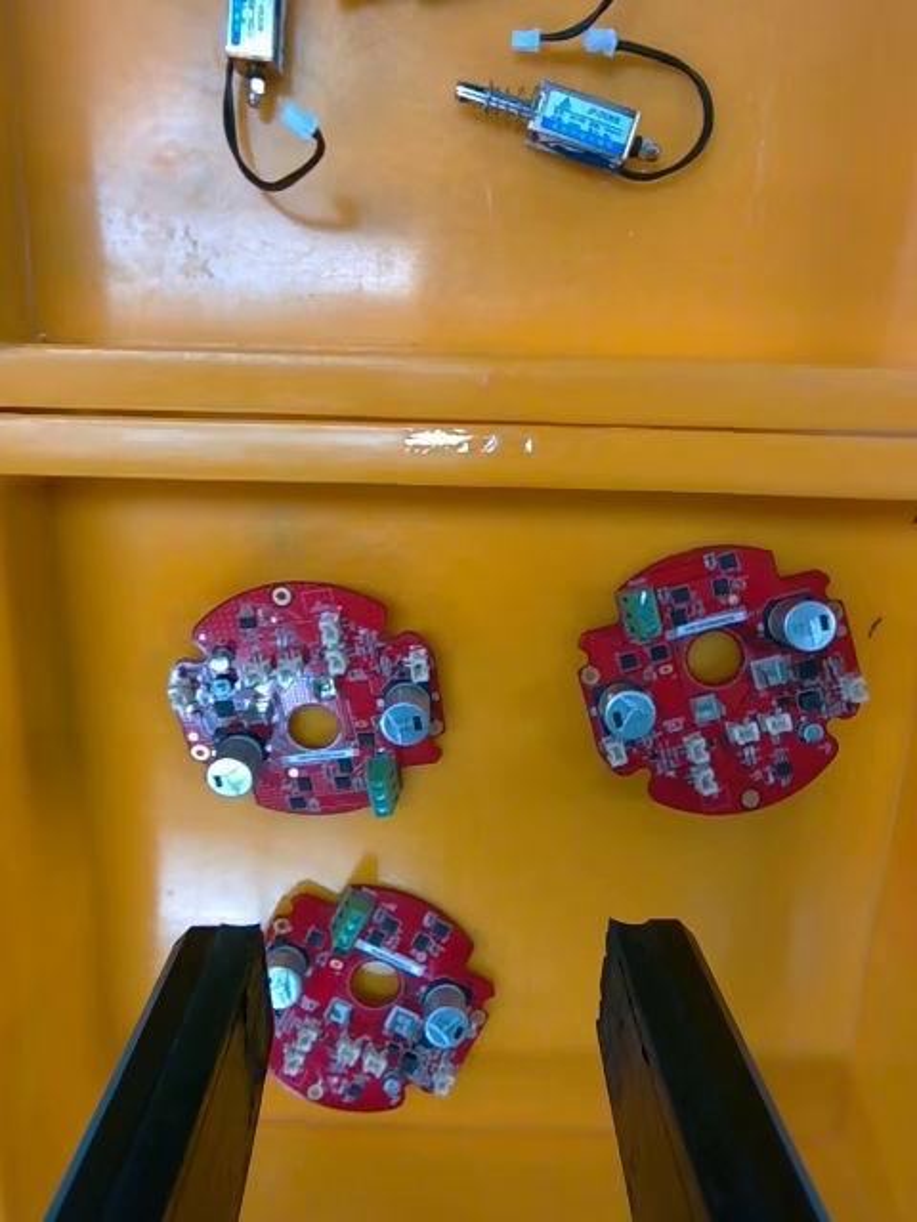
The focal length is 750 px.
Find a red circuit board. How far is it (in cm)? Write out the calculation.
Position in the image: (272, 655)
Opposite edges: (179, 719), (436, 677)
Size in pixels = sqrt((436 - 179)^2 + (719 - 677)^2) = 260 px
Real size ≈ 9.1 cm
Depth = focal length * real size / size in pixels = 750 * 9.1 / 260 = 26.2 cm
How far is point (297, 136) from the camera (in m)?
0.226
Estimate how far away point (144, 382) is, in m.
0.182
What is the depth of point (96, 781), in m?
0.276
